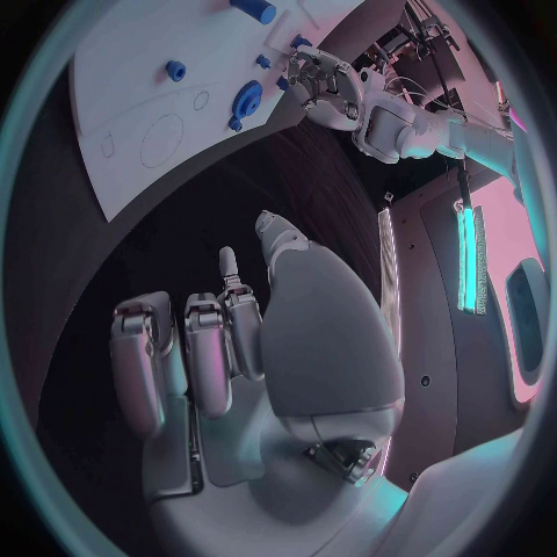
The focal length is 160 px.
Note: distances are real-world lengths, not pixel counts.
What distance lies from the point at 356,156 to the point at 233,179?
253.8cm

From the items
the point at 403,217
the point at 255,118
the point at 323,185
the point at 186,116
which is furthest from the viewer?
the point at 403,217

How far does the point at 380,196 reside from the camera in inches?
93.13

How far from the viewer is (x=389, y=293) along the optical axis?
1613 millimetres

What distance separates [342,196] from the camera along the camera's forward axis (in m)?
1.515

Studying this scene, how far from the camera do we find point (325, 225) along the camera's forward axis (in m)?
1.125

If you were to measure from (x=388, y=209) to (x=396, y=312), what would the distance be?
6.063ft

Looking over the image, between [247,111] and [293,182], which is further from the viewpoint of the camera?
[293,182]

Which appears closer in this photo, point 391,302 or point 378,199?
point 391,302

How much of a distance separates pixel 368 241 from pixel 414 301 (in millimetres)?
810

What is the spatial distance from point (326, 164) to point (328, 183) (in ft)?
0.903

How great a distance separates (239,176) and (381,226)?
8.717 feet

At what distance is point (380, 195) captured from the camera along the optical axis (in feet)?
7.727

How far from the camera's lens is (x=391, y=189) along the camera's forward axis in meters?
2.213

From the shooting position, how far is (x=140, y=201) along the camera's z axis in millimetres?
186

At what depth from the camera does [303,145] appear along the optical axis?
4.019 ft

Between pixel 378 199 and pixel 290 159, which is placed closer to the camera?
pixel 290 159

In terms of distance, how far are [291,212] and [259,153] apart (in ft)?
1.151

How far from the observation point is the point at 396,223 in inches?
81.29

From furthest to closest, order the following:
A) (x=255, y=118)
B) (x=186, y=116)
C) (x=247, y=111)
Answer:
1. (x=255, y=118)
2. (x=247, y=111)
3. (x=186, y=116)

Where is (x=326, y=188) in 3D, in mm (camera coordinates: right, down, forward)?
(483, -660, 1301)

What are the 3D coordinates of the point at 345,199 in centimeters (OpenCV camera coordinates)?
(78.8, -70.3, 154.5)

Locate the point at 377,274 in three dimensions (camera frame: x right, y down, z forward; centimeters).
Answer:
(132.9, -4.0, 174.9)
